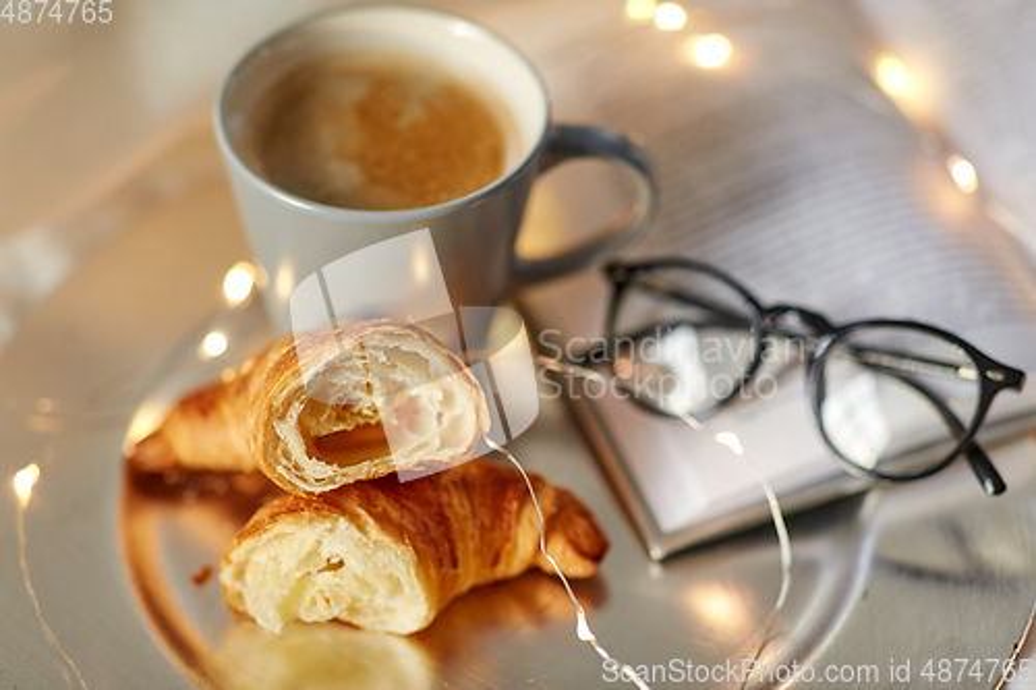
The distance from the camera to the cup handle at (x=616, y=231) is 34.3 cm.
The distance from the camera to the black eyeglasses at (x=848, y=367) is 34.5 cm.
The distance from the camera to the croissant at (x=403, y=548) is 25.3 cm.
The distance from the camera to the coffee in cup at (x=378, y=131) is 31.7 cm.
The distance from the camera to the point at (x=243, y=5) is 42.5 cm.
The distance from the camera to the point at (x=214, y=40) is 42.3 cm.
